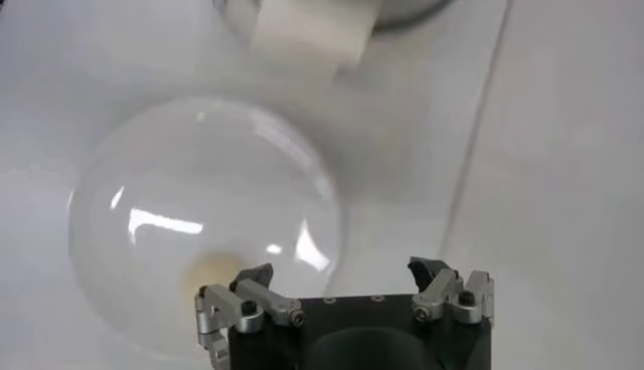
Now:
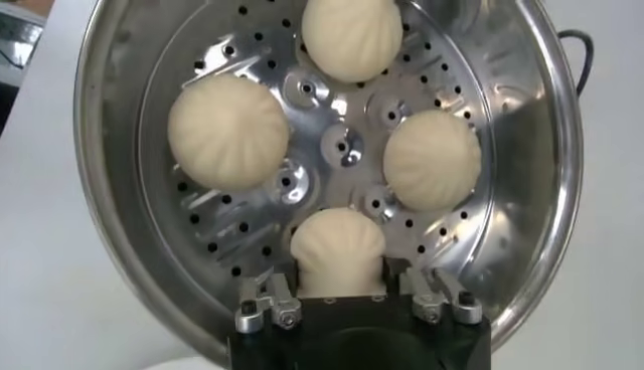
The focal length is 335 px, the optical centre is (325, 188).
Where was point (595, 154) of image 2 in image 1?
out of view
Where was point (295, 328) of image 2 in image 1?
on the gripper
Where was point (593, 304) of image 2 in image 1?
[598, 91]
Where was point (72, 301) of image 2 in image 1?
[119, 32]
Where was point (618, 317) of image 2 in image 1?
[621, 105]
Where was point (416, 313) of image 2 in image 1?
on the gripper
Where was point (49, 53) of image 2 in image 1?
out of view
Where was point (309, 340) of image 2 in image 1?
on the gripper
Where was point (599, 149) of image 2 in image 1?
out of view
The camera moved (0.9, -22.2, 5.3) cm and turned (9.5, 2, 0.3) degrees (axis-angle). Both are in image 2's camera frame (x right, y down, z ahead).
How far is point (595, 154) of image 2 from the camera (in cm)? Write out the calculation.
In image 1: out of view, so can't triangulate
Depth by eye ≈ 48.1 cm
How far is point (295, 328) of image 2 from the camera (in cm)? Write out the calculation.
In image 1: it moves with the camera, so can't triangulate
Depth by eye ≈ 14.5 cm
